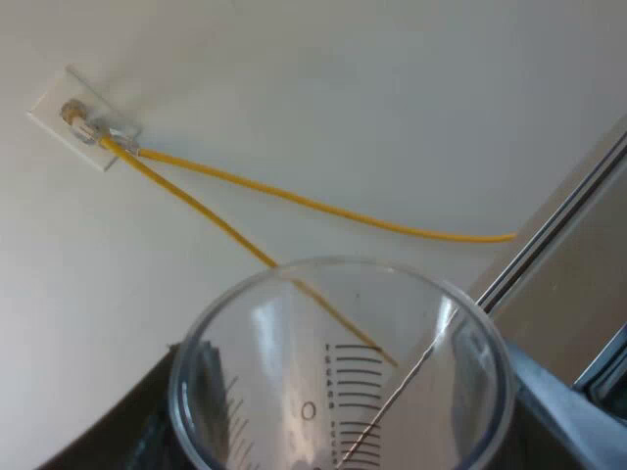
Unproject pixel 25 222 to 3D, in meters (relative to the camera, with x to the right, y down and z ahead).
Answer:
(-0.398, -0.036, 0.807)

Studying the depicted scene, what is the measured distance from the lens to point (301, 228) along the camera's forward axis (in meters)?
0.953

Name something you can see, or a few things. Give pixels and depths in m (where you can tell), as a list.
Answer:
- socket plate (60,125): 0.769 m
- measuring glass (342,392)

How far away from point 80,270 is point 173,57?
0.330 meters

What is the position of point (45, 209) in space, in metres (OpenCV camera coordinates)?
(-0.373, -0.055, 0.809)

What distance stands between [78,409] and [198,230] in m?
0.342

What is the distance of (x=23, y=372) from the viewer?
0.885m

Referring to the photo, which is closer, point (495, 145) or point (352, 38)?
point (352, 38)

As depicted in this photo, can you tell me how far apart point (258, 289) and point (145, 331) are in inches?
33.99

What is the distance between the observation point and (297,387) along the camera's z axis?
12.9cm

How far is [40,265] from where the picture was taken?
83.6 cm

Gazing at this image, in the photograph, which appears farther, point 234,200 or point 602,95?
point 602,95

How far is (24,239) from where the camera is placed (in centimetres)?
81.4

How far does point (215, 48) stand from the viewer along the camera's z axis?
31.67 inches

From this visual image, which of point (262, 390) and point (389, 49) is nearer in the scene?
point (262, 390)

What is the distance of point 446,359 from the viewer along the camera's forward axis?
11.4cm

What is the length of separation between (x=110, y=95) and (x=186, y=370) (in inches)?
29.92

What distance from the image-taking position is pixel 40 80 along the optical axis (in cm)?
74.4
